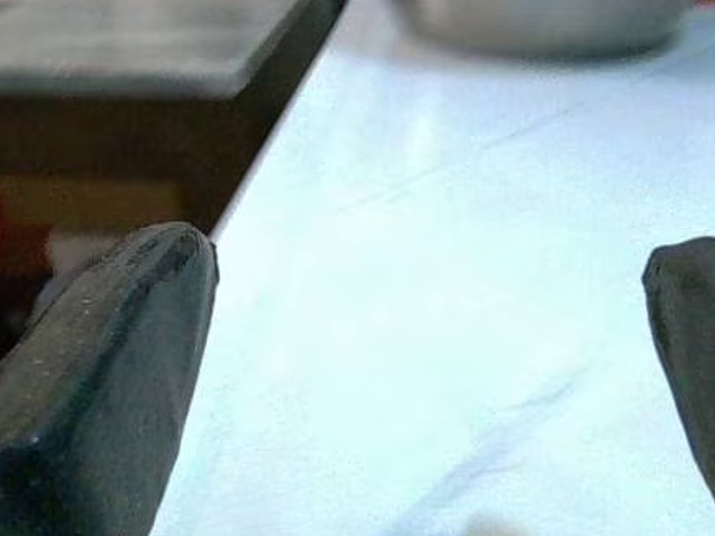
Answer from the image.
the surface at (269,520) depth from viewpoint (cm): 13.7
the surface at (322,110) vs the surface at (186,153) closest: surface at (322,110)
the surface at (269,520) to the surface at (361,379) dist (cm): 4.5
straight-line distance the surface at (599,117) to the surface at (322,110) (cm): 14.3
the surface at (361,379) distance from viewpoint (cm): 17.2
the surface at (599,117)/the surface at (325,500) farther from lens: surface at (599,117)
